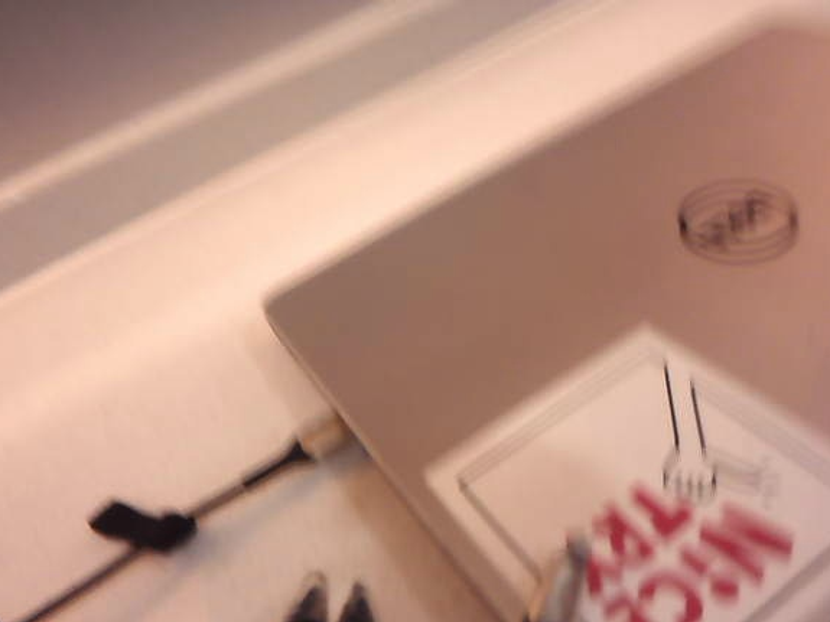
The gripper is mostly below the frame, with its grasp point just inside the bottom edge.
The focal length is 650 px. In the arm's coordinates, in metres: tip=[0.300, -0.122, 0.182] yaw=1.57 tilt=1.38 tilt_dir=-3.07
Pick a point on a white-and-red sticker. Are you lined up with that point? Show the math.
White-and-red sticker: pixel (673, 534)
Going straight down, the gripper lands: below the picture
Offset right in the picture ≈ 0.059 m
Offset up in the picture ≈ 0.051 m
Picture right, in the arm's axes = (cos(yaw), sin(yaw)) = (cos(1.57), sin(1.57)) = (0.001, 1.000)
Picture up, in the arm's axes = (-sin(yaw), cos(yaw)) = (-1.000, 0.001)
Move = offset right × picture right + offset up × picture up = 0.059 × (0.001, 1.000) + 0.051 × (-1.000, 0.001) = (-0.051, 0.059) m
Target = tip + move = (0.300, -0.122) + (-0.051, 0.059) = (0.249, -0.063) m
Distance to move = √((-0.051)² + 0.059²) = 0.078 m
Lined up (within 0.02 m)? 0.078 ≥ 0.02, so no
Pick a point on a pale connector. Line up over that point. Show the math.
Pale connector: pixel (322, 435)
Going straight down, the gripper lands: below the picture
Offset right in the picture ≈ -0.044 m
Offset up in the picture ≈ 0.110 m
Picture right, in the arm's axes = (cos(yaw), sin(yaw)) = (cos(1.57), sin(1.57)) = (0.001, 1.000)
Picture up, in the arm's axes = (-sin(yaw), cos(yaw)) = (-1.000, 0.001)
Move = offset right × picture right + offset up × picture up = -0.044 × (0.001, 1.000) + 0.110 × (-1.000, 0.001) = (-0.110, -0.044) m
Target = tip + move = (0.300, -0.122) + (-0.110, -0.044) = (0.190, -0.166) m
Distance to move = √((-0.110)² + (-0.044)²) = 0.118 m
Lined up already (within 0.02 m)? 0.118 ≥ 0.02, so no
